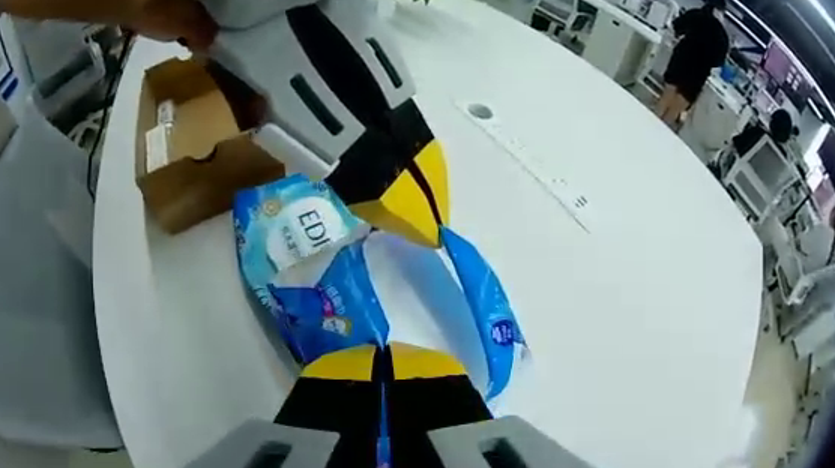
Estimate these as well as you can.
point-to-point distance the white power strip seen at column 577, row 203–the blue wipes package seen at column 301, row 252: 14.0 inches
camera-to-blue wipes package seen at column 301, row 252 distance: 10.4 inches
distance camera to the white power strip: 14.6 inches
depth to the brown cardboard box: 14.8 inches
